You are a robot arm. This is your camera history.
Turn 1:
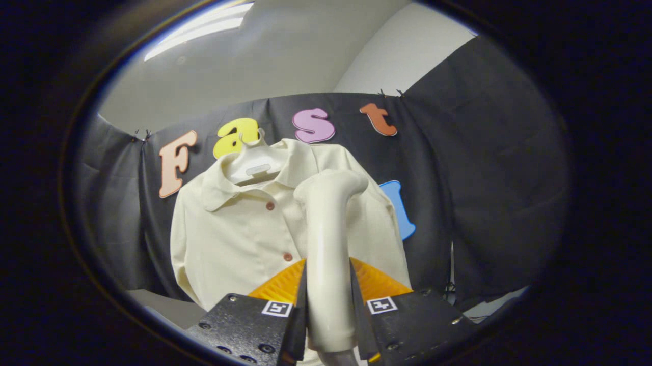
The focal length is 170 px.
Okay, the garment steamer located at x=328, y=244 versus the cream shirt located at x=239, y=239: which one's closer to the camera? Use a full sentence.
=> Between the garment steamer located at x=328, y=244 and the cream shirt located at x=239, y=239, the lens is nearest to the garment steamer.
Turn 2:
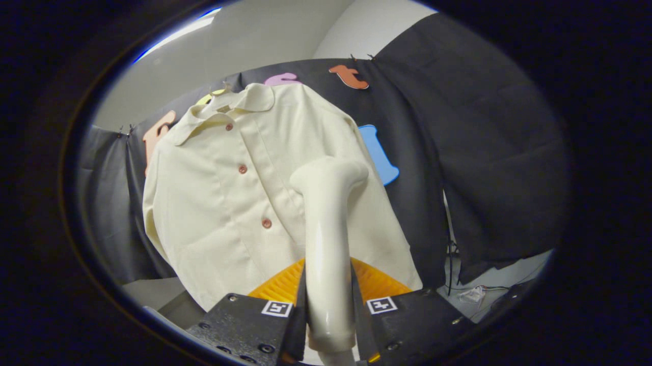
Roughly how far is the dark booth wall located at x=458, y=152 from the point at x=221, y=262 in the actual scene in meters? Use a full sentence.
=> The segment joining the dark booth wall located at x=458, y=152 and the point at x=221, y=262 has a length of 0.96 m.
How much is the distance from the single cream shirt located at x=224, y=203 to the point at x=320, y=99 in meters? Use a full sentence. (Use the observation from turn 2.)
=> The point at x=320, y=99 lies at a distance from the single cream shirt located at x=224, y=203 of about 0.29 m.
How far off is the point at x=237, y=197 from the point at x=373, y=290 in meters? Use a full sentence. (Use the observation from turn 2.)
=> The real-world distance between the point at x=373, y=290 and the point at x=237, y=197 is approximately 0.21 m.
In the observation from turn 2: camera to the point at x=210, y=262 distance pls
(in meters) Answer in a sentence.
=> The distance from the camera to the point at x=210, y=262 comes out to 0.18 m.
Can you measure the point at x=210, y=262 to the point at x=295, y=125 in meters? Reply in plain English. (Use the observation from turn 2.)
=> Straight-line distance, the point at x=210, y=262 to the point at x=295, y=125: 0.29 m.
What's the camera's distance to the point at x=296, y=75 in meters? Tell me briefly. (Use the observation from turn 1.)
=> The depth at the point at x=296, y=75 is 1.74 m.
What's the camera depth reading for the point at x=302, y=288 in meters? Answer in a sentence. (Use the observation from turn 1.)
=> The distance from the camera to the point at x=302, y=288 comes out to 0.09 m.
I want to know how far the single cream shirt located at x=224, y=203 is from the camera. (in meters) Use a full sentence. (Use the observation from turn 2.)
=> The single cream shirt located at x=224, y=203 is at a depth of 0.21 m.
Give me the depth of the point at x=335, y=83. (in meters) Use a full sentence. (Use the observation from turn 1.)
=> The distance between the lens and the point at x=335, y=83 is 2.14 m.
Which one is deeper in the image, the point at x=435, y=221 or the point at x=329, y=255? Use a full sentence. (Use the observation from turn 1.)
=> Of the point at x=329, y=255 and the point at x=435, y=221, the one sitting further away is the point at x=435, y=221.
